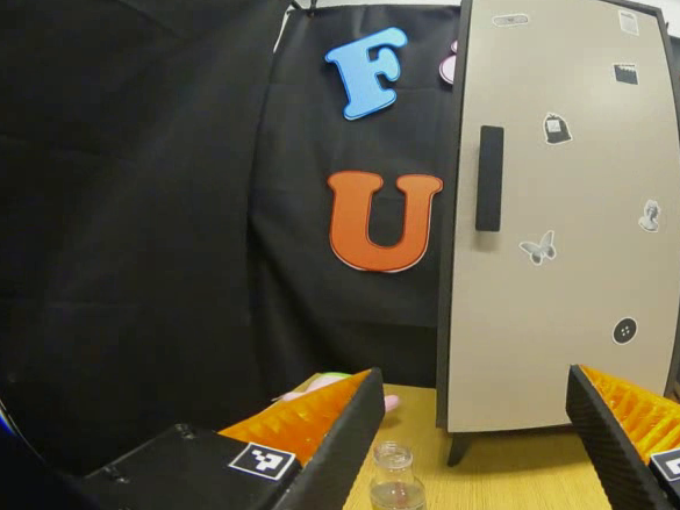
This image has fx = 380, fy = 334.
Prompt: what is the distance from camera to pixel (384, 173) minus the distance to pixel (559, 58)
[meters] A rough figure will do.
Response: 0.54 m

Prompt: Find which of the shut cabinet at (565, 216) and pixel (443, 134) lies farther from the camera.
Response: pixel (443, 134)

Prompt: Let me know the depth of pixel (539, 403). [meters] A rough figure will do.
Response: 0.43 m

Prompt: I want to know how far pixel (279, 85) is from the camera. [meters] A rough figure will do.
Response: 1.05 m

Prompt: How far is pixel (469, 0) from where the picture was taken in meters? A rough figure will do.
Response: 0.43 m

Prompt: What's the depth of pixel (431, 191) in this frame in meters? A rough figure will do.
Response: 0.89 m

